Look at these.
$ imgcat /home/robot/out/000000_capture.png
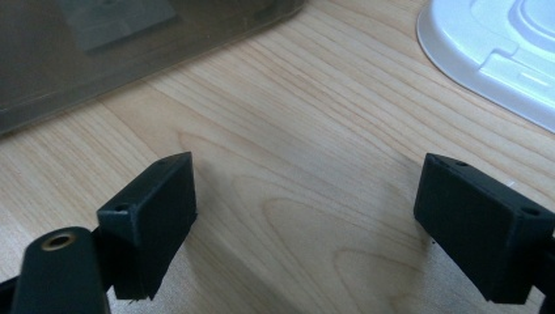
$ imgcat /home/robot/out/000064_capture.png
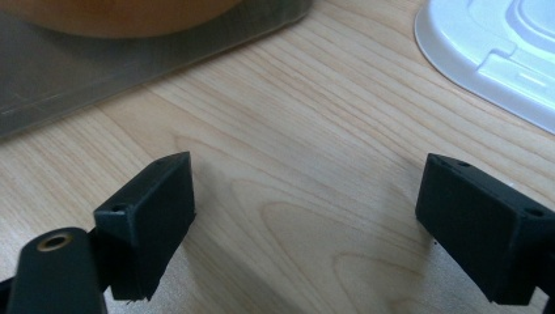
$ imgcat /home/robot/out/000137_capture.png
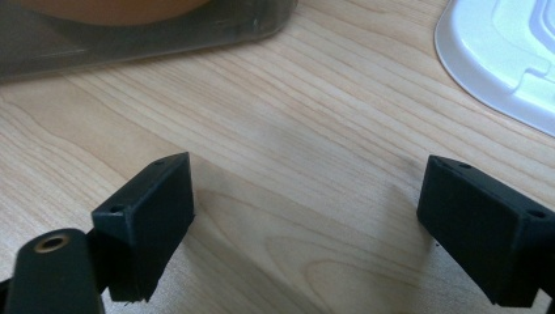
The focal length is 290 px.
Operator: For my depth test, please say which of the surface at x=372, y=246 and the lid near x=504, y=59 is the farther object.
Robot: The lid near x=504, y=59, it's more distant.
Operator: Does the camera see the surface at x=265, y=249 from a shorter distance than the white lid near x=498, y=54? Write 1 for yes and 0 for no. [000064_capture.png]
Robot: 1
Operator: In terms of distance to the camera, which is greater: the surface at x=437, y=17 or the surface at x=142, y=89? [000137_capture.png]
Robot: The surface at x=437, y=17 sits farther back.
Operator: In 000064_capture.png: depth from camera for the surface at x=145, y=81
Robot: Close to 129 millimetres.
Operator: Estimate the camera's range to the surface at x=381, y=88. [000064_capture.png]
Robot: The depth is 127 millimetres.
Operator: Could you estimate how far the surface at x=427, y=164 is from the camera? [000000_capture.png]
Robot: Its depth is about 84 millimetres.
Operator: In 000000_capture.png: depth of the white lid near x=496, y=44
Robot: Roughly 123 millimetres from the viewpoint.
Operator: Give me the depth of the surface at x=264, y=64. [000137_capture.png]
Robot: Approximately 131 millimetres.
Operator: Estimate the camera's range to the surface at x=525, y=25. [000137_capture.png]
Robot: That's 133 millimetres.
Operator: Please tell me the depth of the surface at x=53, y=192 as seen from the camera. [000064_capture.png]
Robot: Its depth is about 105 millimetres.
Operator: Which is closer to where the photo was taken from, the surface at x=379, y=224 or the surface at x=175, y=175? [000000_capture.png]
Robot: The surface at x=175, y=175.
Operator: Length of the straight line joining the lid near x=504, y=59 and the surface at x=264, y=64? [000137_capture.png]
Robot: I get 101 millimetres.
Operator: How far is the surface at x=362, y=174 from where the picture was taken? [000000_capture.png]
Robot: The surface at x=362, y=174 sits about 107 millimetres away.
